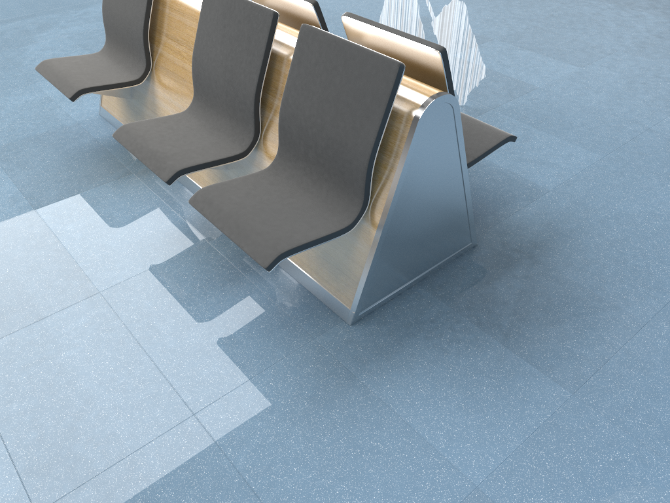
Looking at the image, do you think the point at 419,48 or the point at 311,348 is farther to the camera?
the point at 311,348

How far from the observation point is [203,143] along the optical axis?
2.40 meters

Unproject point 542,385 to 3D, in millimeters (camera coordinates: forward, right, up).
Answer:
(1929, 688, -445)

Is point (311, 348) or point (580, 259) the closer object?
point (311, 348)

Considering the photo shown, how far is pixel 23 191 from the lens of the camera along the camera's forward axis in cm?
284

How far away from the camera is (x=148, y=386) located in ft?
6.34

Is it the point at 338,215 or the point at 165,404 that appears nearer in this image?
the point at 165,404

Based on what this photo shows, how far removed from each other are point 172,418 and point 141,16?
199 centimetres

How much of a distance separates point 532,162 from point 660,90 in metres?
1.37

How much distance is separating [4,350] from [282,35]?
155 centimetres

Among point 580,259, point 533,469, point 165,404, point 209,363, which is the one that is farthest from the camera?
point 580,259

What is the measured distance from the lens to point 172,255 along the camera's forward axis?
2.46m

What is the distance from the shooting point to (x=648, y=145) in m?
3.16

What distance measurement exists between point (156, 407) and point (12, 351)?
2.01 feet

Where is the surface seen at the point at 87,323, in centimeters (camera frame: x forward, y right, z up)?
(215, -92, -27)

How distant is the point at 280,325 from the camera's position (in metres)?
2.14

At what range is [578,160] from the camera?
3044 mm

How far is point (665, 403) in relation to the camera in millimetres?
1873

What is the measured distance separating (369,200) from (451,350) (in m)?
0.60

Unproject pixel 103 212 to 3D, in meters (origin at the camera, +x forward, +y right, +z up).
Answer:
(2.70, -1.08, 0.18)

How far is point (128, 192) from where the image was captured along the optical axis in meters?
2.82

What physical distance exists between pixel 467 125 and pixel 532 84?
1.60 m

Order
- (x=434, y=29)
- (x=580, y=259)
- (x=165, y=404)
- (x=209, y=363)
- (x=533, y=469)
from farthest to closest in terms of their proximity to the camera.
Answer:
(x=434, y=29)
(x=580, y=259)
(x=209, y=363)
(x=165, y=404)
(x=533, y=469)
